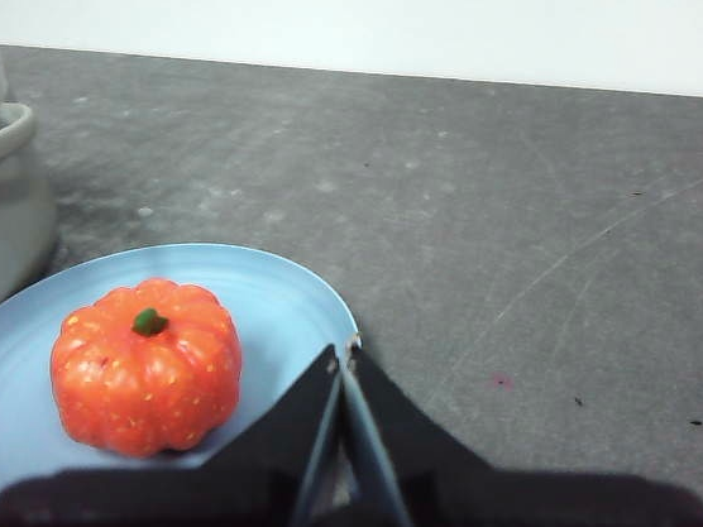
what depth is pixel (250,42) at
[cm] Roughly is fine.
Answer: Its depth is about 78 cm.
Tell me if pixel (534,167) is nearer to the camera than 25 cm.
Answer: no
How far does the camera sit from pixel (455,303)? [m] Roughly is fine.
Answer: 0.35 m or so.
